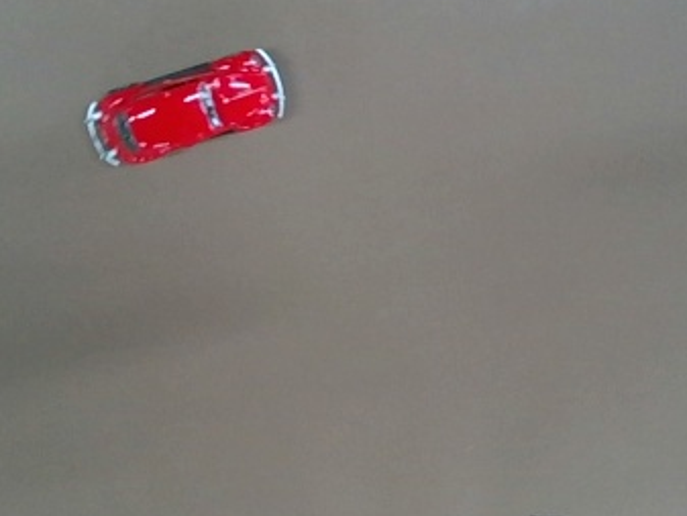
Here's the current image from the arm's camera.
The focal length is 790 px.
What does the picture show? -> A shiny red toy car with silver bumpers sits on a plain grayish-brown surface, seen from above.
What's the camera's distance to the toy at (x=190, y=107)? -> 18.0 inches.
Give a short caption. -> Red toy car from above
